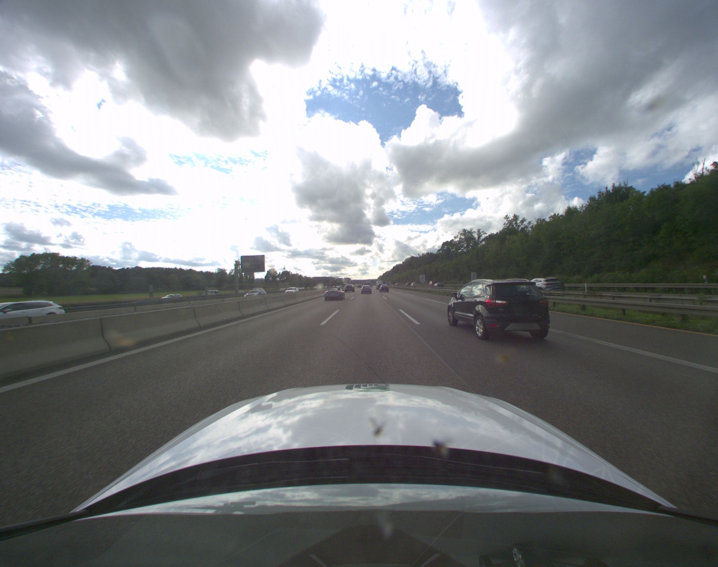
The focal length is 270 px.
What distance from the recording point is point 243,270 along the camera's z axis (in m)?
55.4

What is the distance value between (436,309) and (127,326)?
1352cm

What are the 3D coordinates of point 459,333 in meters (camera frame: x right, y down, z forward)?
(2.88, 1.53, 8.14)

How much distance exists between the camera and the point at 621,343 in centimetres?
648

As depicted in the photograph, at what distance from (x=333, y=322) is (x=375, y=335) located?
342cm

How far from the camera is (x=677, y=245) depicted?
2325cm

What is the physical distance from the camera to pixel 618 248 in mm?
28264

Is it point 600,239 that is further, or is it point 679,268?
point 600,239

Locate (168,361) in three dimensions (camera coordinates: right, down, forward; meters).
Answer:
(-4.05, 1.63, 5.57)

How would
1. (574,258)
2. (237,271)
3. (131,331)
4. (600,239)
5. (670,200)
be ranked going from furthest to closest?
(237,271)
(574,258)
(600,239)
(670,200)
(131,331)

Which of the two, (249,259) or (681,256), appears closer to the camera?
(681,256)

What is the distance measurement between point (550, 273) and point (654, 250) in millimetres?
14044

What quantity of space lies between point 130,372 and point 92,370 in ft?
2.78

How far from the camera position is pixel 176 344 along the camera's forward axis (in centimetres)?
716

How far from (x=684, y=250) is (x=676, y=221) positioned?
2.72 m

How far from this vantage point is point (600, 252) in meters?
28.6

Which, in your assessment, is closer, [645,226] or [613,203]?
[645,226]

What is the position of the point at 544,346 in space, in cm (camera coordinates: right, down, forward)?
(420, 149, 627)

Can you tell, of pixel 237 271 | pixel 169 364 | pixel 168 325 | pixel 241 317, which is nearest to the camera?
pixel 169 364

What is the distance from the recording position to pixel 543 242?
135 feet

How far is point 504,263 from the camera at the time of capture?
50717mm

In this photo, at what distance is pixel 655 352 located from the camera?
5.66 metres

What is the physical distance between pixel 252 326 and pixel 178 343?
293 cm
